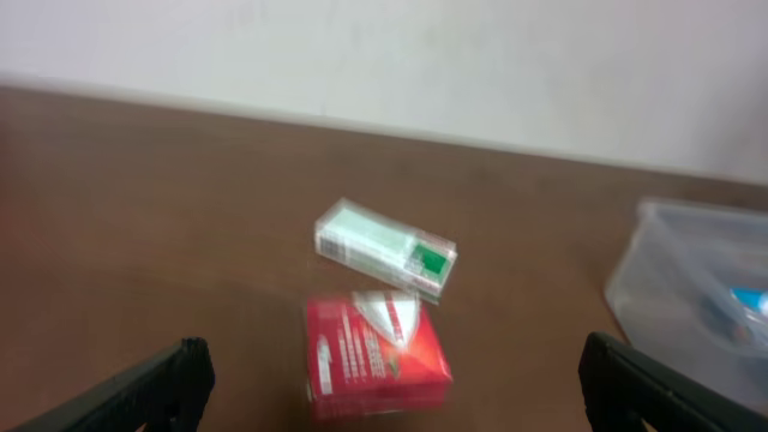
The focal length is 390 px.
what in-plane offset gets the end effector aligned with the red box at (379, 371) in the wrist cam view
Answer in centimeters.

0.4 cm to the left and 11.3 cm down should do it.

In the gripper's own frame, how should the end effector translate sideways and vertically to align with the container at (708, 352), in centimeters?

Aligning the claw with the container at (708, 352) in the tool frame takes 21.3 cm to the right and 12.1 cm down.

